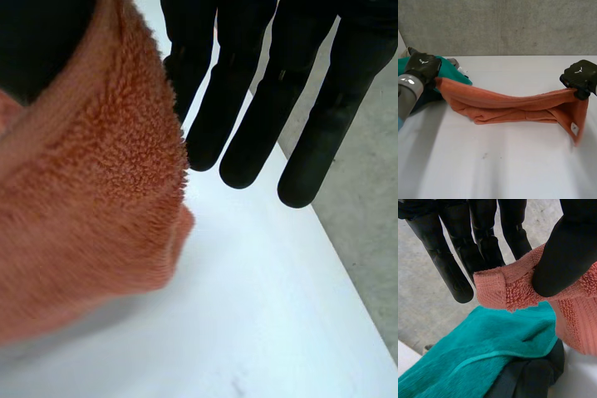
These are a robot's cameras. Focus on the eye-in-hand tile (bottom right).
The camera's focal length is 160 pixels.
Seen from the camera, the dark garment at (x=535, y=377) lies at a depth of 19 centimeters.
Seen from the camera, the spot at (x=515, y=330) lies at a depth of 27 centimeters.
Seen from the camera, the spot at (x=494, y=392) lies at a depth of 19 centimeters.
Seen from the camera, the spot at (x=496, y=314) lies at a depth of 31 centimeters.
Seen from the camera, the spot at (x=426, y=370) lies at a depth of 20 centimeters.
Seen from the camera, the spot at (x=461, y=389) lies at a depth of 17 centimeters.
